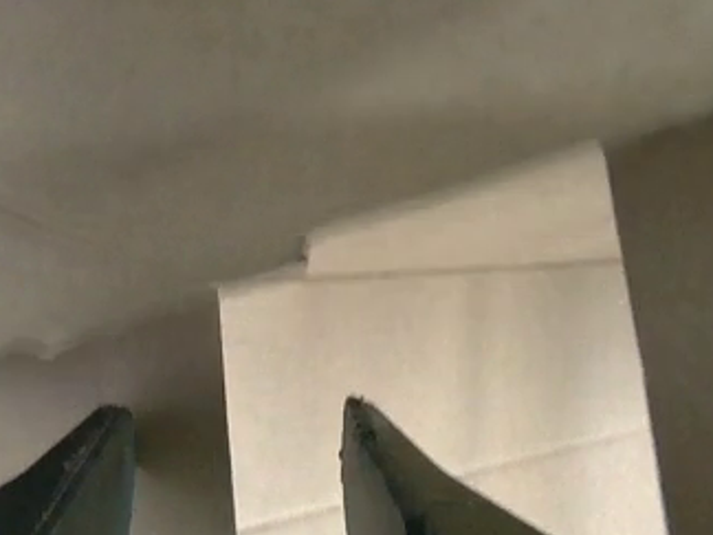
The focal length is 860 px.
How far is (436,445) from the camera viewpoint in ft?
0.81

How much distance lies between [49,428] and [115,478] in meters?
0.04

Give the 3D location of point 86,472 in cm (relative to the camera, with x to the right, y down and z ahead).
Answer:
(-3.3, 2.5, 10.2)

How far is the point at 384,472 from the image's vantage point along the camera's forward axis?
0.11 metres

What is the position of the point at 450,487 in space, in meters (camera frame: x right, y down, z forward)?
(0.011, 0.026, 0.103)

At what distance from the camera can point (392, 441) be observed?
12.0cm

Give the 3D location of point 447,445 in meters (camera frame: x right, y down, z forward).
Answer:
(0.025, 0.051, 0.249)

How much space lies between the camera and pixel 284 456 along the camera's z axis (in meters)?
0.21

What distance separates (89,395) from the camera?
0.477ft

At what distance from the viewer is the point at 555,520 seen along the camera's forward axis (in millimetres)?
280

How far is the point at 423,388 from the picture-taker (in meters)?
0.24

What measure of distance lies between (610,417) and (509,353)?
0.06m

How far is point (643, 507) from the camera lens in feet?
1.03

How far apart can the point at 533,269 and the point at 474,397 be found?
0.05 metres

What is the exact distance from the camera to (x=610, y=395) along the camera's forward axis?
0.30 m
